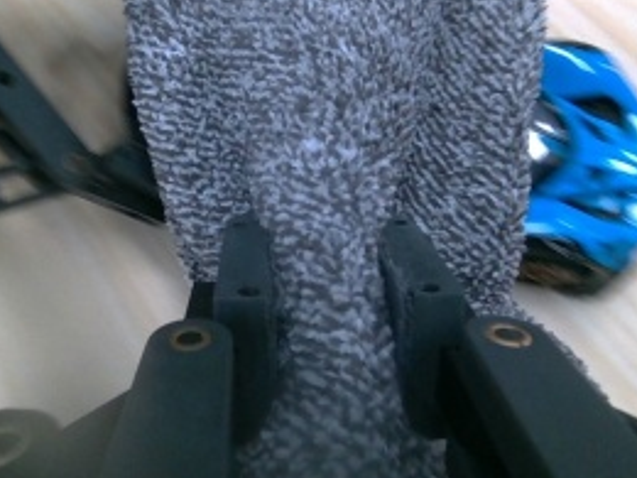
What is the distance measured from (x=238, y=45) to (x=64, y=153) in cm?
5.0

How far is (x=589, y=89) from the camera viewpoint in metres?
0.15

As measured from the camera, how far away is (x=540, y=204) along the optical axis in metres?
0.14

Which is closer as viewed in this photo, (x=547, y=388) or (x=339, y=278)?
(x=547, y=388)

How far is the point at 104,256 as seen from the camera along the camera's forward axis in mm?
156

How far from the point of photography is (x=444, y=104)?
0.335ft

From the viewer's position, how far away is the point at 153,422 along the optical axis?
0.179ft

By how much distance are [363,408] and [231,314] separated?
0.02m

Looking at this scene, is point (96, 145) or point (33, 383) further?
point (96, 145)

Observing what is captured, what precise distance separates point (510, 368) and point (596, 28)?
0.17m

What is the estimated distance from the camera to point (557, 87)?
0.15 metres

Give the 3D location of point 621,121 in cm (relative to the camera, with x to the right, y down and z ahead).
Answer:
(8.3, -3.3, 15.4)

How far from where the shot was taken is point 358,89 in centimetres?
9.6

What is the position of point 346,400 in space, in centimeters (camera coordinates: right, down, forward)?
(0.4, 2.4, 7.9)

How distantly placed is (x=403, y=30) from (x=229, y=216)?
0.05 meters

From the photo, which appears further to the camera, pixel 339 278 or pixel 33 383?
pixel 33 383

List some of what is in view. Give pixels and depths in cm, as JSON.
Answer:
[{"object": "blue toy car", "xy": [596, 180], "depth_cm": 14.6}]

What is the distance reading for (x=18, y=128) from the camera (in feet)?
0.36
